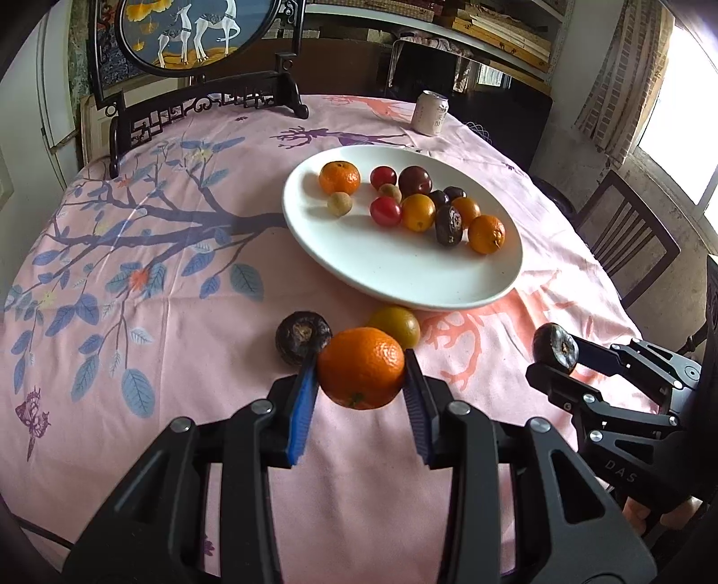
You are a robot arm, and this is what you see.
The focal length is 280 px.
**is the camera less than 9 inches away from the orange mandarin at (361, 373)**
Yep

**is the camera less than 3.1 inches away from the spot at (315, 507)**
Nope

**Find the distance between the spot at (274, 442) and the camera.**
2.5 inches

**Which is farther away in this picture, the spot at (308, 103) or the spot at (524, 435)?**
The spot at (308, 103)

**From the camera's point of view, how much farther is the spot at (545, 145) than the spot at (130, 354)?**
40.8 inches

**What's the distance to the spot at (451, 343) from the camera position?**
8.4 inches

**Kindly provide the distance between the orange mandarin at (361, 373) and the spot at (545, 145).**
69.4 inches

